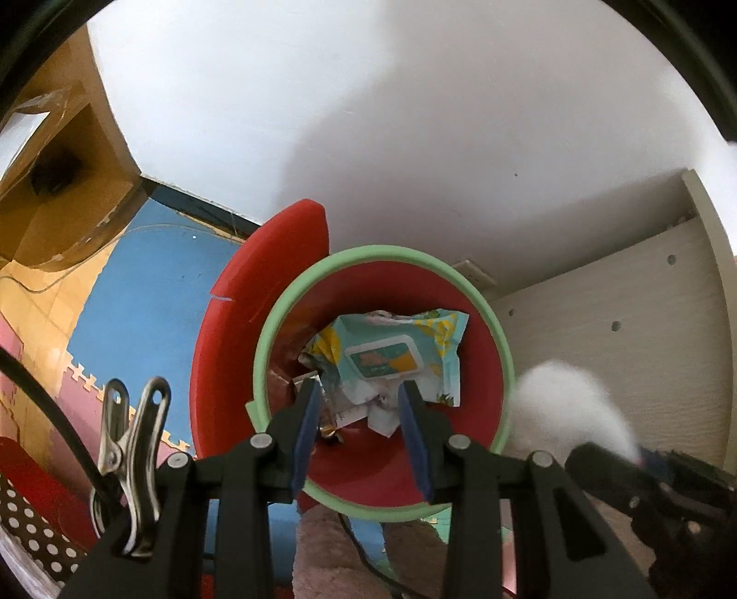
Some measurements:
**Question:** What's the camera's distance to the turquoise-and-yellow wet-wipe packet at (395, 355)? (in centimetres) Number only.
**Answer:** 33.8

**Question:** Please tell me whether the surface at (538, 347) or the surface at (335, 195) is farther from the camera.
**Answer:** surface at (335, 195)

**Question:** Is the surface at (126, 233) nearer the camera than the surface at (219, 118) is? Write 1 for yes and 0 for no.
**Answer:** 0

